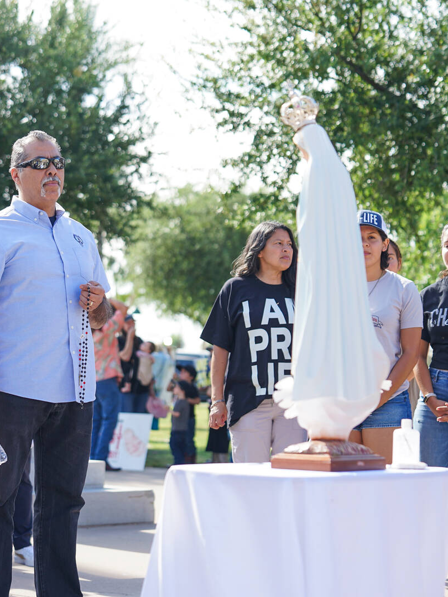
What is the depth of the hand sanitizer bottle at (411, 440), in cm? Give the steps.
Edge pixels: (408, 418), (408, 469)
Physical span ≈ 18.8 cm
Apparent span = 469 − 418 = 51 px
Focal length ≈ 920 px
Distance = focal length × physical span ÷ apparent span = 920 × 18.8 ÷ 51 = 339.1 cm
